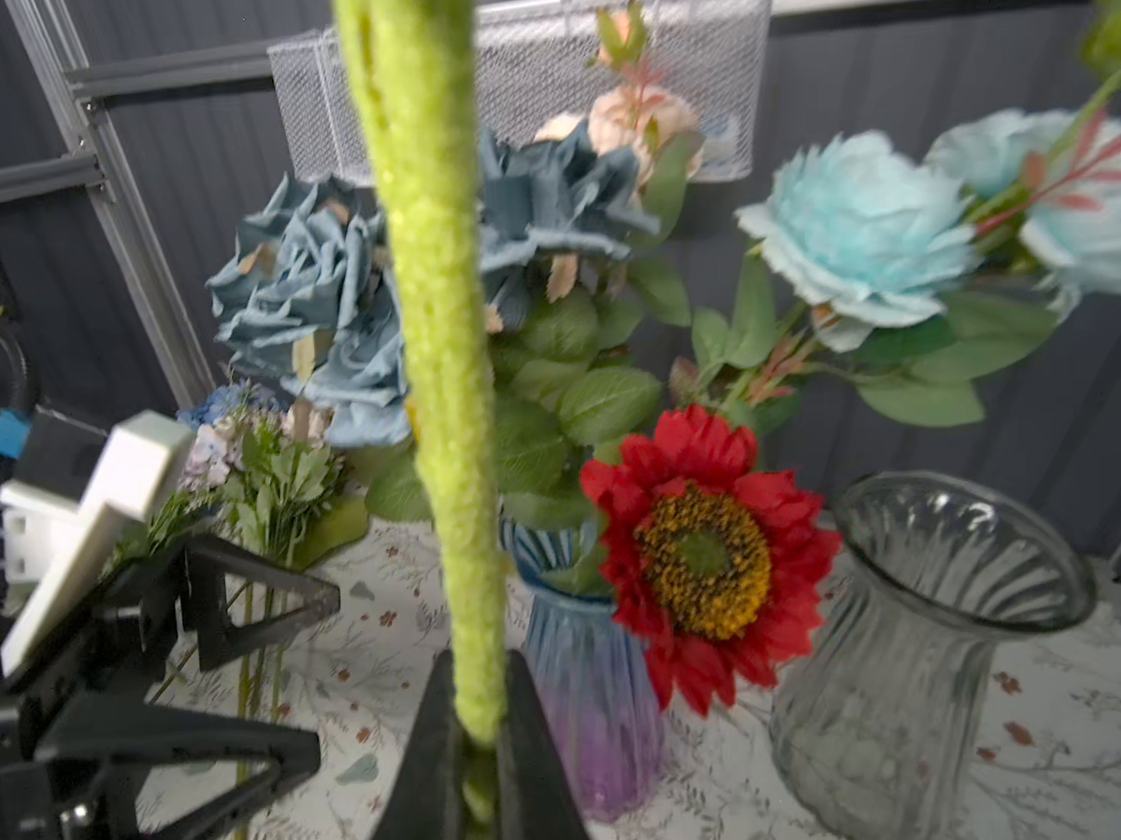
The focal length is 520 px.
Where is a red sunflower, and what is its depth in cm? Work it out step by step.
Position in the image: (722, 552)
Edge pixels: (618, 605), (817, 495)
Apparent size = √((817 − 618)² + (605 − 495)²) = 227 px
Actual size ≈ 8.3 cm
Depth = focal length × actual size ÷ apparent size = 520 × 8.3 ÷ 227 = 19.0 cm
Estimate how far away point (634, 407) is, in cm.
22.7
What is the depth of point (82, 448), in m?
0.19
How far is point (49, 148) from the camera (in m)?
0.68
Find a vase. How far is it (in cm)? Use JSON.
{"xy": [967, 577], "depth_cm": 27.6}
